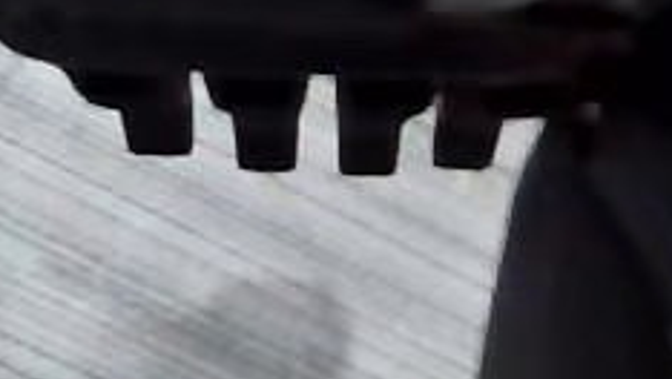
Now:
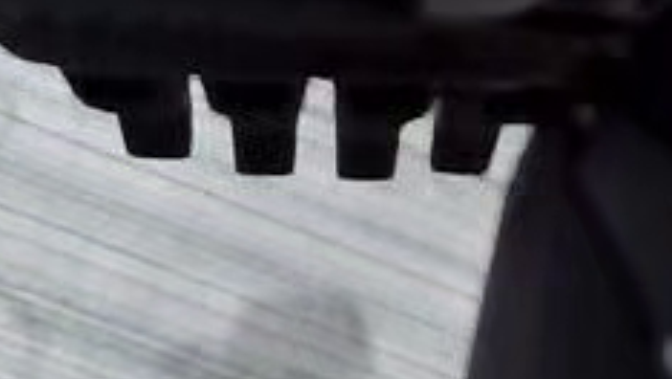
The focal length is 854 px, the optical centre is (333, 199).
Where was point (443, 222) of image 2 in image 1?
[478, 216]
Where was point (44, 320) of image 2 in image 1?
[76, 274]
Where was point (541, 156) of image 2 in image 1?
on the gripper
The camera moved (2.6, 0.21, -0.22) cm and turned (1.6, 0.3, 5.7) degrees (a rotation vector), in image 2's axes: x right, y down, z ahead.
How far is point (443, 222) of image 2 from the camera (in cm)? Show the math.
Match in image 1: (478, 216)
Lens distortion: small
Corrected for the turn = (478, 216) rotated by (-1.6, -0.3, -5.7) degrees = (476, 226)
Shift in x = 476 - 443 = 33 px
Pixels from centre = 476 - 333 = 143 px
Depth = (focal length * move right - pixels from centre * move ahead) / shift = (854 * 2.6 - 143 * (-0.22)) / 33 = (2220.4 - (-31.46)) / 33 = 2251.86 / 33 = 68.2 cm
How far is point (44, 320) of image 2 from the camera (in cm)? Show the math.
Match in image 1: (76, 274)
Lens distortion: small
Corrected for the turn = (76, 274) rotated by (-1.6, -0.3, -5.7) degrees = (80, 324)
Shift in x = 80 - 44 = 36 px
Pixels from centre = 80 - 333 = -253 px
Depth = (focal length * move right - pixels from centre * move ahead) / shift = (854 * 2.6 - (-253) * (-0.22)) / 36 = (2220.4 - 55.66) / 36 = 2164.74 / 36 = 60.1 cm
